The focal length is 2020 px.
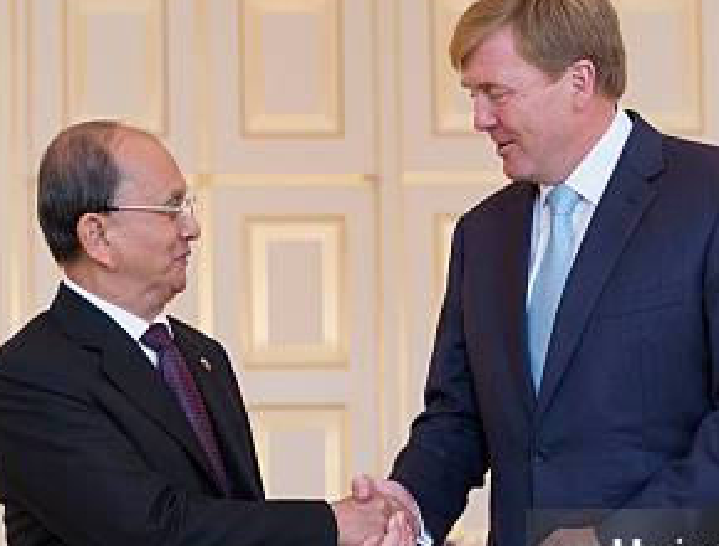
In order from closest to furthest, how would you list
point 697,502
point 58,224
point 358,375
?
point 697,502 → point 58,224 → point 358,375

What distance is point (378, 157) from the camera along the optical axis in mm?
8126

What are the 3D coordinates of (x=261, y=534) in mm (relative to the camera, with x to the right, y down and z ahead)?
(-119, 317, 2445)

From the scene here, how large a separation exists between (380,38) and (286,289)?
107cm

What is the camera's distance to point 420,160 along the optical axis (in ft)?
26.7

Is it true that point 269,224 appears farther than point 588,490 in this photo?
Yes

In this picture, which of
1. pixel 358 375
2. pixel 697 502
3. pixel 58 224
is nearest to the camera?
pixel 697 502

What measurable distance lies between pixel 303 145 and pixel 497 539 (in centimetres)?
576

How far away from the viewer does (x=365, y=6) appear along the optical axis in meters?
8.18

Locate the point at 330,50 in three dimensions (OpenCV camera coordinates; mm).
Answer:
(-113, -885, 8162)

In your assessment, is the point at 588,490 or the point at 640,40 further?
the point at 640,40

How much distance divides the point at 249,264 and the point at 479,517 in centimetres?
136

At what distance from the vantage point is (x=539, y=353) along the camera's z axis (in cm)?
242

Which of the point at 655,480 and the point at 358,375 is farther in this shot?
the point at 358,375

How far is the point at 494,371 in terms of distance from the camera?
2456 mm

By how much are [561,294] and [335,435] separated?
563 centimetres

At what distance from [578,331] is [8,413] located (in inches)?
27.8

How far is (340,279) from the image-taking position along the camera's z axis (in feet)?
26.5

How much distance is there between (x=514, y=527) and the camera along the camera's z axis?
2379 mm

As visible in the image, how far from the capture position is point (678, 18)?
820cm

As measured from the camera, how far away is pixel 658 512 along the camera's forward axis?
7.29 ft

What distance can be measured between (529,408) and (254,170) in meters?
5.77

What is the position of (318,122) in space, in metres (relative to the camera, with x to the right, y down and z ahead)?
(-0.16, -0.60, 8.14)
